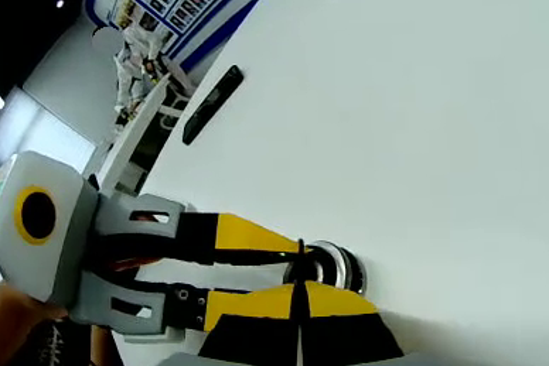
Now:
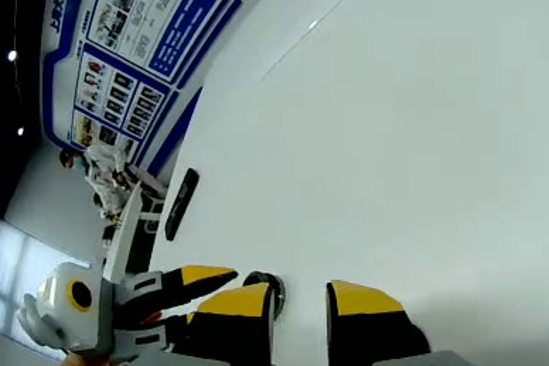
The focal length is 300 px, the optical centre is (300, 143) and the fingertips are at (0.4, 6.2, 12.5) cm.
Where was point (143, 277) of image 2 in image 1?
[149, 204]
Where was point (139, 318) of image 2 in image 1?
[121, 256]
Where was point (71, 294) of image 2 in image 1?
[20, 214]
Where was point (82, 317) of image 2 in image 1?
[32, 250]
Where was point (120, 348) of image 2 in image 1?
[86, 305]
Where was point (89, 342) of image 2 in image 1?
[37, 291]
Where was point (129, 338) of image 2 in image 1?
[102, 293]
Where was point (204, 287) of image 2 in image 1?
[242, 258]
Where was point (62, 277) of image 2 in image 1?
[15, 183]
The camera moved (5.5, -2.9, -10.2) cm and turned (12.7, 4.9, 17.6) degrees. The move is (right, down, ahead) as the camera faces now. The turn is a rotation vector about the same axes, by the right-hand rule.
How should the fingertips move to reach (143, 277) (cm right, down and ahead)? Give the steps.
In image 1: (149, 204)
Lens distortion: too large to triangulate
Depth ≈ 23.0 cm
Right of the camera ≈ -14.5 cm
Down from the camera ≈ 12.4 cm
From the fingertips = (right, down, depth) − fingertips = (-14.5, 12.4, 23.0) − (0.4, 6.2, 12.5) = (-14.9, 6.2, 10.5) cm
Between the fingers? no
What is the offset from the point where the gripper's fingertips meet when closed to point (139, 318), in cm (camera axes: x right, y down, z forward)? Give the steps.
In image 1: (121, 256)
Lens distortion: too large to triangulate
Depth ≈ 21.5 cm
Right of the camera ≈ -15.0 cm
Down from the camera ≈ 16.3 cm
From the fingertips = (right, down, depth) − fingertips = (-15.0, 16.3, 21.5) − (0.4, 6.2, 12.5) = (-15.4, 10.1, 9.0) cm
Between the fingers? no
